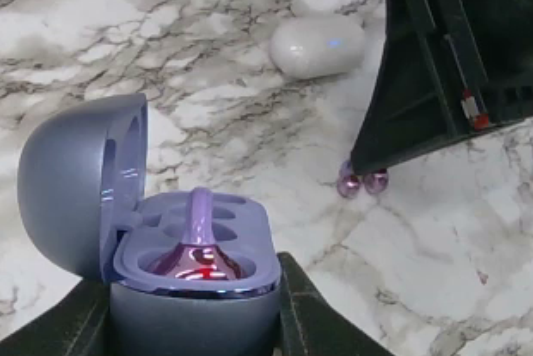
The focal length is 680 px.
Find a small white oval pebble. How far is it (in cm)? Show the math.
Position in the image: (308, 47)
Edge pixels: (316, 18), (320, 77)
Apparent span = sqrt((320 - 316)^2 + (77 - 18)^2) = 59 px
Real span ≈ 3.7 cm
Distance = focal length * real span / apparent span = 680 * 3.7 / 59 = 42.6 cm
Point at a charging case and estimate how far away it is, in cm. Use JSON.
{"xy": [195, 343], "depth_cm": 9.4}
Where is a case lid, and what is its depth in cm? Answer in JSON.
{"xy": [83, 159], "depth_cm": 11.7}
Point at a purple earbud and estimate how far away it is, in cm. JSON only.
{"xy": [198, 260], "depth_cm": 11.8}
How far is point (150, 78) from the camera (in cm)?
38.9
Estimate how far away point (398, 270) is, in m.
0.378
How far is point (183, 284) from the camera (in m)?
0.115
